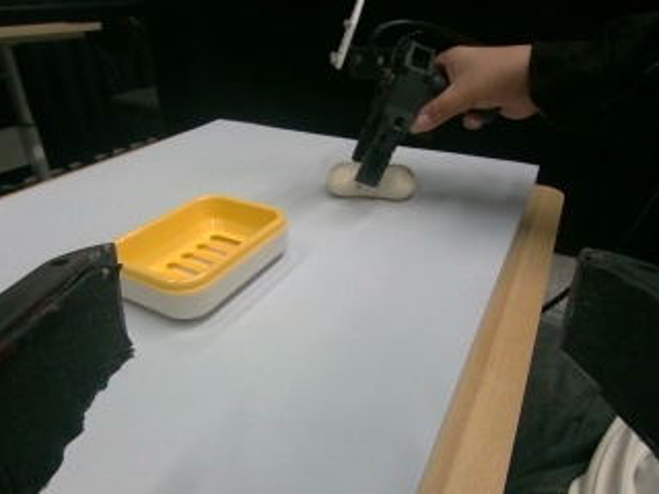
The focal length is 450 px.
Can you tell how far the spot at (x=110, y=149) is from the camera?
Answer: 209.8 centimetres
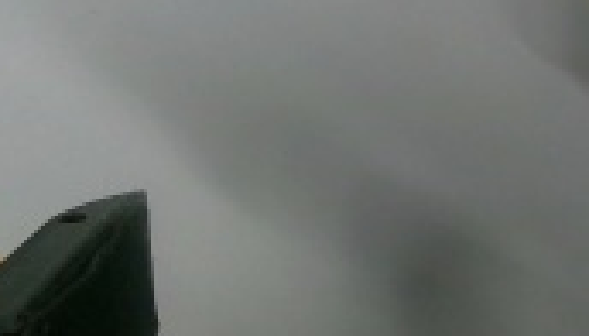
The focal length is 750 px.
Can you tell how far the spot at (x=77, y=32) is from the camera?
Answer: 14.9 centimetres
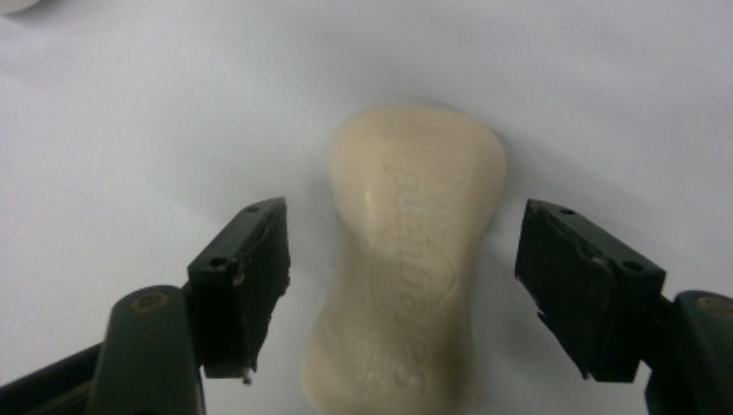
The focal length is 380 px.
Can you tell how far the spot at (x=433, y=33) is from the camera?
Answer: 13.2 centimetres
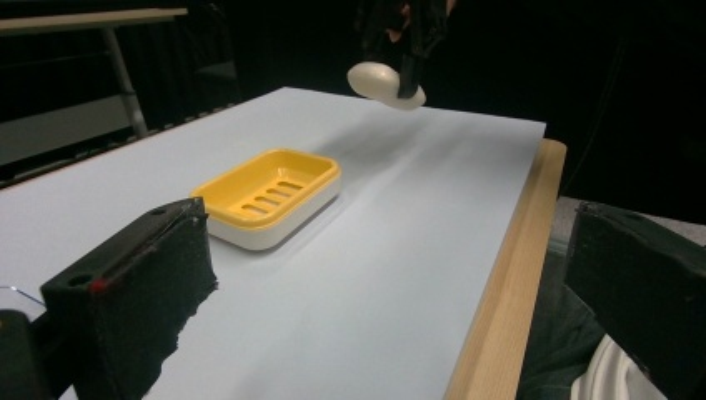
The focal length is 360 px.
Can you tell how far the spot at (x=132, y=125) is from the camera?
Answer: 161.6 centimetres
